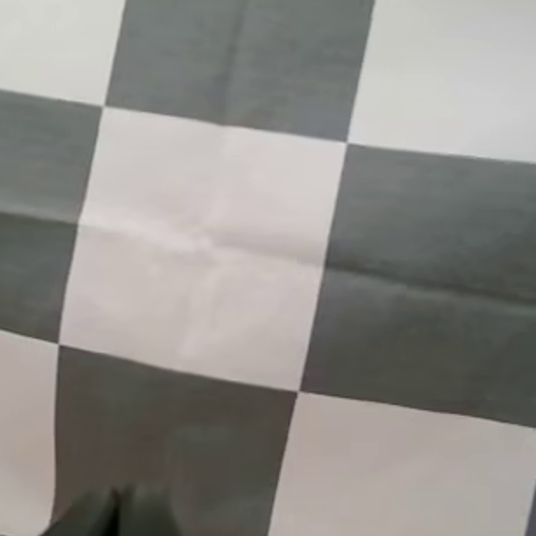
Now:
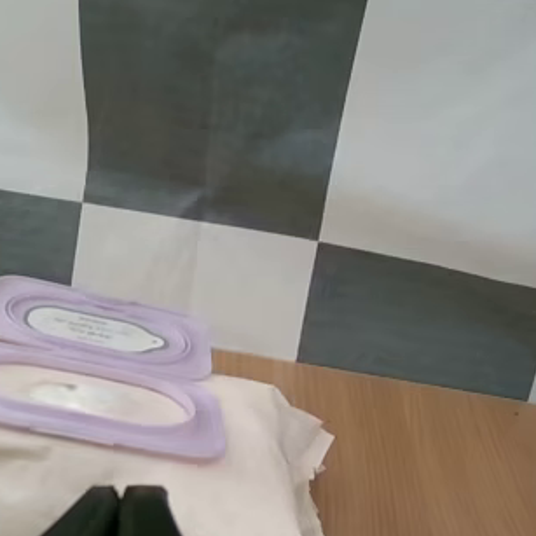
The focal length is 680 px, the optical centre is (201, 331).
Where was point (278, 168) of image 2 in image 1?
[221, 529]
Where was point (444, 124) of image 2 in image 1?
[363, 505]
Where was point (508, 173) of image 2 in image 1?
out of view
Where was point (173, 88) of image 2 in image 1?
[132, 459]
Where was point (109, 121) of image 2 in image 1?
[74, 478]
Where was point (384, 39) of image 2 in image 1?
[310, 437]
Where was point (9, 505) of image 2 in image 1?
out of view
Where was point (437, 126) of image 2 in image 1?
[357, 506]
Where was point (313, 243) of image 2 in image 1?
out of view
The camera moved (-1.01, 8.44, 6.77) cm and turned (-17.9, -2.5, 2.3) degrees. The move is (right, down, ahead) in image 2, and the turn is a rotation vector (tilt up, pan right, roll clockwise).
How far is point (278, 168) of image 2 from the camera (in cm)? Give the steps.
In image 1: (221, 529)
Lens distortion: small
Corrected for the turn = (221, 529) rotated by (17.9, 2.5, -2.3) degrees = (253, 310)
Parallax in y = 310 - 168 = 142 px
Pixels from centre = 310 - 331 = -21 px
Depth = (focal length × move down - pixels from centre × move ahead) / parallax = (680 × 8.44 - (-21) × 6.77) / 142 = (5739.2 - (-142.17)) / 142 = 5881.37 / 142 = 41.4 cm
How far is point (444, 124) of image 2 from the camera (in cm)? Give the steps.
In image 1: (363, 505)
Lens distortion: small
Corrected for the turn = (363, 505) rotated by (17.9, 2.5, -2.3) degrees = (392, 283)
Parallax in y = 283 - 124 = 159 px
Pixels from centre = 283 - 331 = -48 px
Depth = (focal length × move down - pixels from centre × move ahead) / parallax = (680 × 8.44 - (-48) × 6.77) / 159 = (5739.2 - (-324.96)) / 159 = 6064.16 / 159 = 38.1 cm
